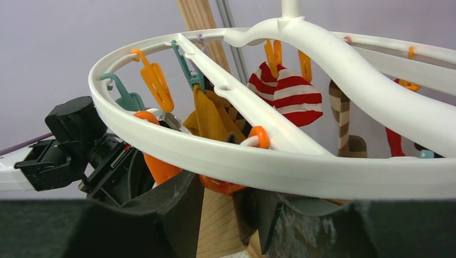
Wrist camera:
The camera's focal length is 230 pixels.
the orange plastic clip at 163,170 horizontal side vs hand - left
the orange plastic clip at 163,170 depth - 13.6 centimetres
